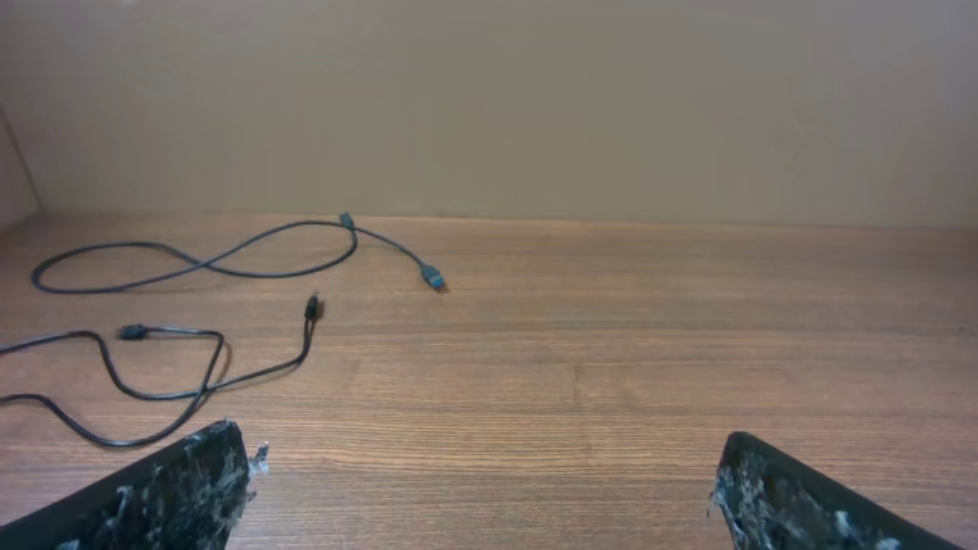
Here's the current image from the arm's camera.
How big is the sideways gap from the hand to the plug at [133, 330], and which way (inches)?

Left: 11.4 in

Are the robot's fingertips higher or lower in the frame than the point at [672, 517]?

Higher

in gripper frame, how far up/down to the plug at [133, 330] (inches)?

Down: 5.6 in

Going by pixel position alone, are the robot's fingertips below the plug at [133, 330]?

Yes

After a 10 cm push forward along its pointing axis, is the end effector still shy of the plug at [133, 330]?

Yes

